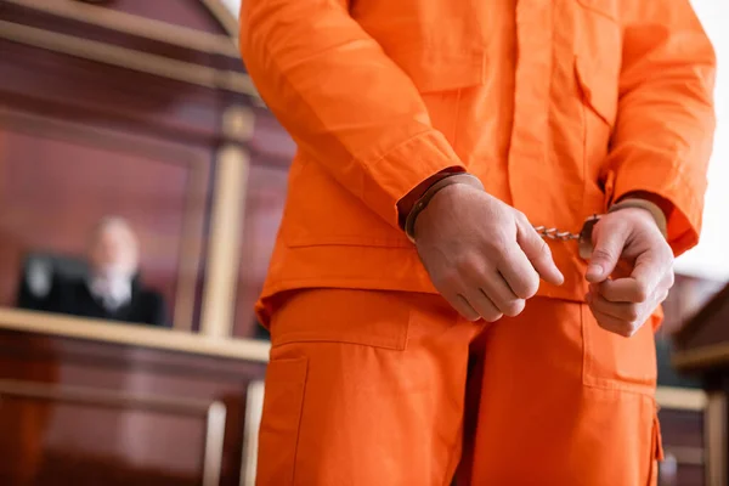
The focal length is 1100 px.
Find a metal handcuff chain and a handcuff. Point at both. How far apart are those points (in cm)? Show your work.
Metal handcuff chain: pixel (571, 236), depth ~ 106.3 cm
Handcuff: pixel (541, 230), depth ~ 105.6 cm
Difference across the image ~ 3.1 cm
Depth difference = 106.3 - 105.6 = 0.7 cm
Distance = sqrt(difference across the image**2 + depth difference**2) = sqrt(3.1**2 + 0.7**2) = 3.2 cm
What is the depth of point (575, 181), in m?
1.087
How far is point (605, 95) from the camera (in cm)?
111.6
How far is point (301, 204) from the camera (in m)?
1.078
